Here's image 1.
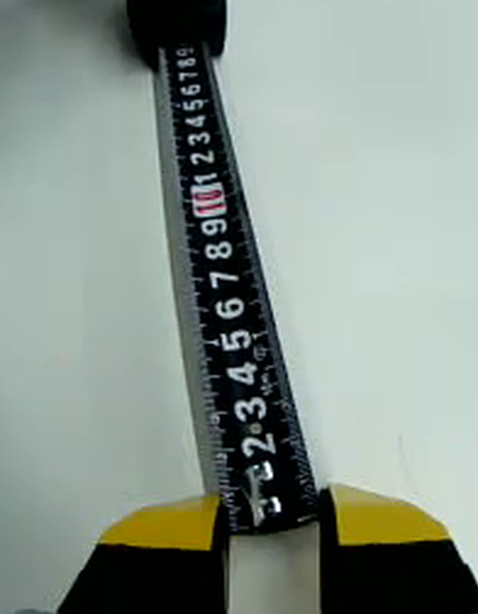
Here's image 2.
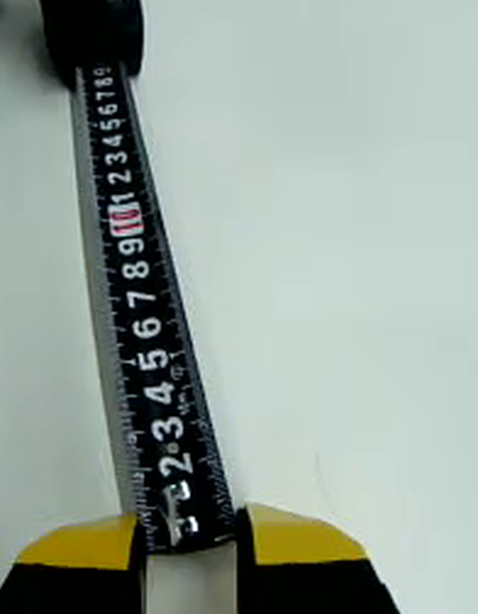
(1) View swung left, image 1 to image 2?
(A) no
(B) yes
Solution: A
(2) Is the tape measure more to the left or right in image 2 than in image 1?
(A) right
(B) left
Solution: B
